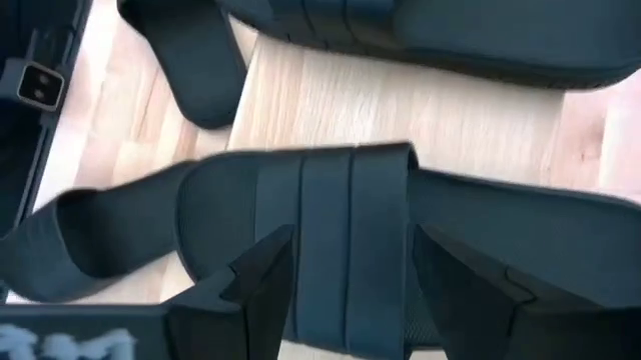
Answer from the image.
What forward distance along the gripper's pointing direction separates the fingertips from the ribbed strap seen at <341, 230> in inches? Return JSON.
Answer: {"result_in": 1.4}
